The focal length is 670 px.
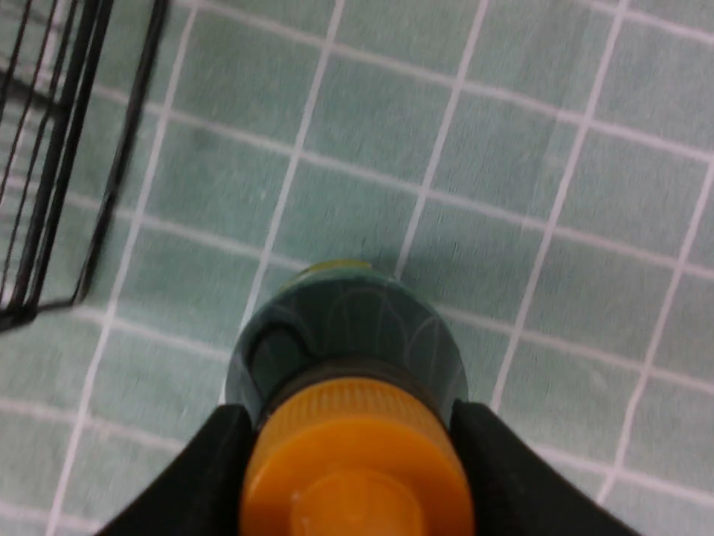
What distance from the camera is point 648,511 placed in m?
0.260

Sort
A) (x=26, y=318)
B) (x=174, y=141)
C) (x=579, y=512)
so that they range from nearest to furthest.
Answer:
1. (x=579, y=512)
2. (x=26, y=318)
3. (x=174, y=141)

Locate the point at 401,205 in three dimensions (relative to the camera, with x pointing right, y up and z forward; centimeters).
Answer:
(1.7, 2.3, 25.0)

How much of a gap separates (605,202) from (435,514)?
0.615 ft

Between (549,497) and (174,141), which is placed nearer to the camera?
(549,497)

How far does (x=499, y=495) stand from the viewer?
8.7cm

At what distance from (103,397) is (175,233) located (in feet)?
0.222

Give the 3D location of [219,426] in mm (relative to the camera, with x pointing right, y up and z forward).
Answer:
(-21, -25, 105)

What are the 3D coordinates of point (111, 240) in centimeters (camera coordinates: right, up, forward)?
(-9.1, 1.0, 24.7)

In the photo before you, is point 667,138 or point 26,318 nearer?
point 26,318

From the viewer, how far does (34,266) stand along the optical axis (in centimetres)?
20.5

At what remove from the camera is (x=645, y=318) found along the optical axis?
10.07 inches

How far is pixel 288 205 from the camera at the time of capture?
0.816 feet

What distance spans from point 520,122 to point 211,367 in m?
0.145

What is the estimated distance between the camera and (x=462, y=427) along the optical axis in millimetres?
104

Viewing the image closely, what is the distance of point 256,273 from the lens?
24.9 centimetres

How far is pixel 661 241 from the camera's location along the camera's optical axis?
0.255 m

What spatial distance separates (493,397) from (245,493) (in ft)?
0.584

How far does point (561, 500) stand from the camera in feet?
0.273

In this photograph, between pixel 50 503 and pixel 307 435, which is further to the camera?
pixel 50 503

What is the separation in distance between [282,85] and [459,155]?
0.069 metres

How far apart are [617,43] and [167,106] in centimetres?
16.4

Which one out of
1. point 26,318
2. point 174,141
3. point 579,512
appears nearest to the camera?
point 579,512
